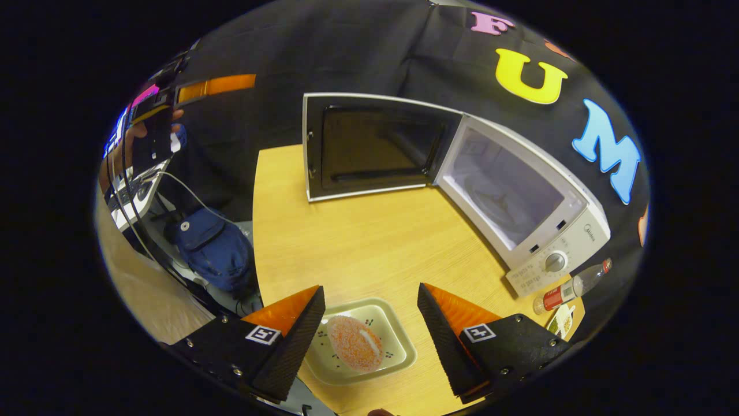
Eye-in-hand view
<question>Depth reading at the tray at (398, 352)?</question>
<answer>190 mm</answer>
<question>Order the surface at (310, 82) and the surface at (377, 300) by distance to the camera: which is closest?</question>
<answer>the surface at (377, 300)</answer>
<question>Can you estimate how far the surface at (291, 192) is from the tray at (398, 352)?</question>
<answer>417 mm</answer>
<question>Estimate depth: the surface at (362, 301).</question>
<answer>240 mm</answer>
<question>For the surface at (291, 192) and the surface at (288, 341), which is farther from the camera?</question>
<answer>the surface at (291, 192)</answer>
<question>How far away from the viewer does the surface at (499, 104) sit?</question>
<answer>507 mm</answer>
<question>From the camera's point of view, is the surface at (411, 200) more than 900 mm away?</question>
<answer>no</answer>
